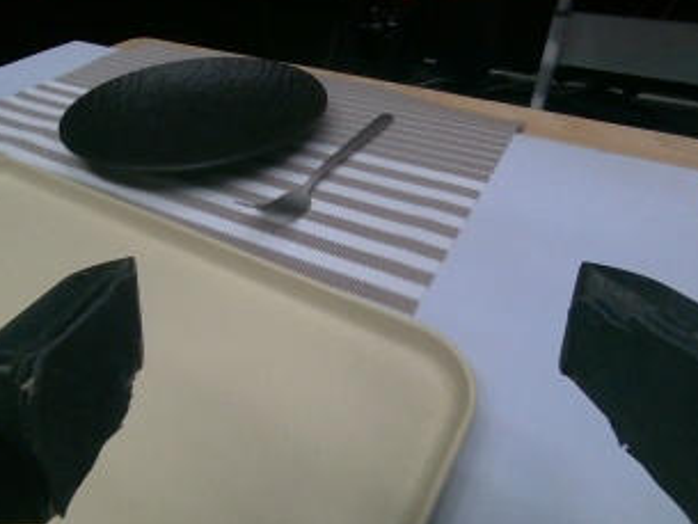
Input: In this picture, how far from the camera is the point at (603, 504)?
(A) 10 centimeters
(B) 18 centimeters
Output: B
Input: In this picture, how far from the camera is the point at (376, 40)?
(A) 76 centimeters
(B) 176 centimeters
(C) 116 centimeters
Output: B
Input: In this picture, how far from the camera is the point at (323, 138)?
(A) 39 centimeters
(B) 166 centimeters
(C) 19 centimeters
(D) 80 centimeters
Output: A
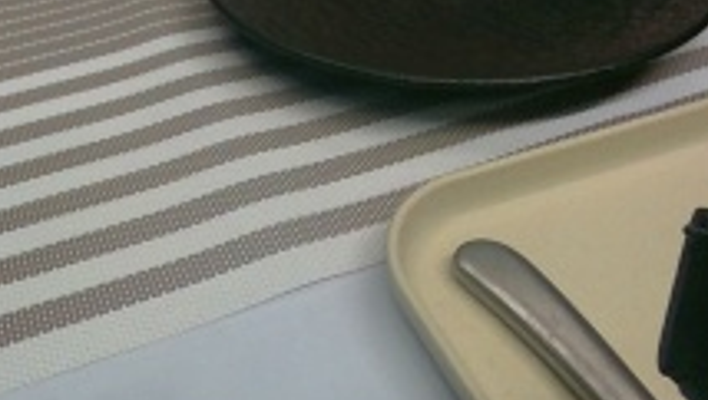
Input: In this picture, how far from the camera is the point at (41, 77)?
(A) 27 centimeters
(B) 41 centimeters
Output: A
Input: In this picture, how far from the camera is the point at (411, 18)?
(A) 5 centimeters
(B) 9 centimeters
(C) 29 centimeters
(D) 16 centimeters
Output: C
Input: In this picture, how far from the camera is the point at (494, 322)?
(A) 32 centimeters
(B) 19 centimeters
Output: B
